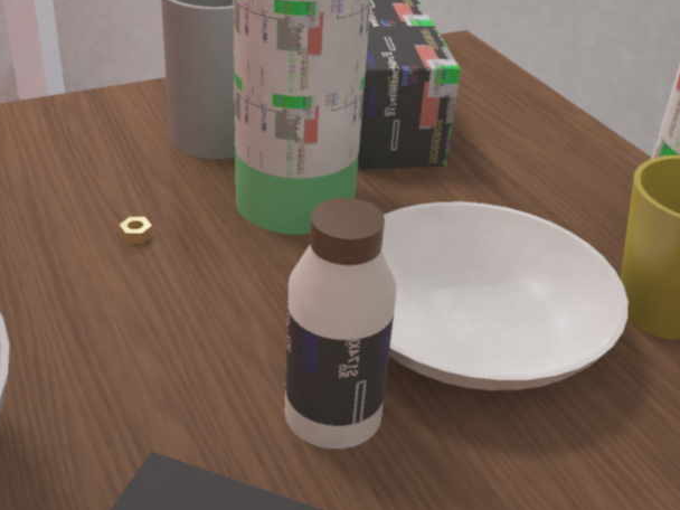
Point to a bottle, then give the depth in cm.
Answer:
(339, 327), 37.6 cm

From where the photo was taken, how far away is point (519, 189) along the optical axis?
613 mm

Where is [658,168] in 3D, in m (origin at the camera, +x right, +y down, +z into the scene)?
(0.168, -0.046, 0.494)

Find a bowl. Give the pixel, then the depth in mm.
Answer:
(497, 296), 512 mm

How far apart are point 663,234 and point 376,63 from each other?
219mm

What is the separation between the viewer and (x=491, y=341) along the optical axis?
18.93 inches

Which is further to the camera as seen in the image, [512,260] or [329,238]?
[512,260]

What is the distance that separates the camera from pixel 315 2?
0.472 m

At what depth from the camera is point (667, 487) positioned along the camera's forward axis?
41.5 centimetres

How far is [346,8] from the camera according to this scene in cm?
48.2

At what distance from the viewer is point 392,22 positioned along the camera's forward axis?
2.112 ft

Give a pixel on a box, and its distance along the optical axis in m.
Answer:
[406,87], 0.591 m

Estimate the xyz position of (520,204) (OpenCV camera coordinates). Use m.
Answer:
(0.116, -0.033, 0.598)

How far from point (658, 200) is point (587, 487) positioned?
0.568 ft

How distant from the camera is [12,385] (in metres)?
0.439

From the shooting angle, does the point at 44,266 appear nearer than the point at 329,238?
No

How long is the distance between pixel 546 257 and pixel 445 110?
5.42 inches

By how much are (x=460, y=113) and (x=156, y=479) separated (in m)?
0.421

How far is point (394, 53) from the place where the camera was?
602mm
